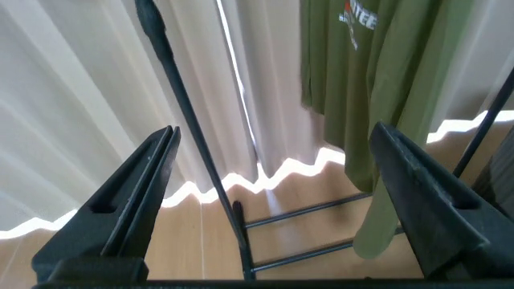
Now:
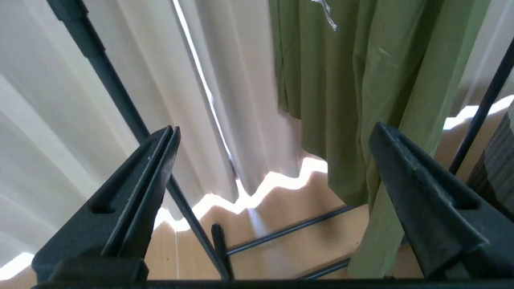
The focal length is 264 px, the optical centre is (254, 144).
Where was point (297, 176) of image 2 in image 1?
[313, 164]
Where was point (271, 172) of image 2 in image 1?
[289, 158]
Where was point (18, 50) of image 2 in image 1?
[93, 44]
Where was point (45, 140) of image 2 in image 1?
[104, 117]
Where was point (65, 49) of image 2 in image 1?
[128, 44]
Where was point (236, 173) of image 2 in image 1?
[258, 157]
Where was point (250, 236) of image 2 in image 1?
[266, 214]
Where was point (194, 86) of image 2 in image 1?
[229, 79]
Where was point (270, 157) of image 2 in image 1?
[289, 145]
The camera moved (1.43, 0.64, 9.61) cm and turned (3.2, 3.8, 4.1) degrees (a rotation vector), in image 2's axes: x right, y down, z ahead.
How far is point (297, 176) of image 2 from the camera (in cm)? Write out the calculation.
Same point in image 1: (313, 164)
Lens distortion: small
Without the rotation = (313, 164) rotated by (-3.2, -3.8, -4.1) degrees = (297, 175)
Shift in y = 175 - 176 = -1 px, too small to triangulate
Depth by eye ~ 95.2 cm
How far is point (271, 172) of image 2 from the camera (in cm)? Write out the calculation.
Same point in image 1: (289, 158)
Lens distortion: small
Without the rotation = (289, 158) rotated by (-3.2, -3.8, -4.1) degrees = (273, 171)
Shift in x = 273 - 271 = 2 px, too small to triangulate
Depth by eye ~ 91.0 cm
